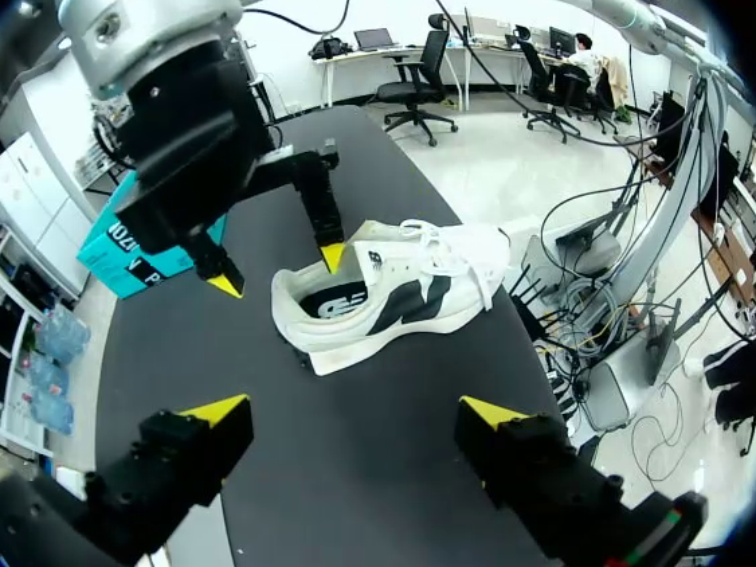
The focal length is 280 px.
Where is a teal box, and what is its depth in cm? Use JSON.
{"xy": [126, 249], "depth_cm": 38.1}
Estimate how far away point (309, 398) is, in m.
0.301
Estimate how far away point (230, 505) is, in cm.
24.1
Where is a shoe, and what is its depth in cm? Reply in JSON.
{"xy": [398, 289], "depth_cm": 26.0}
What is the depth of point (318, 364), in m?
0.308
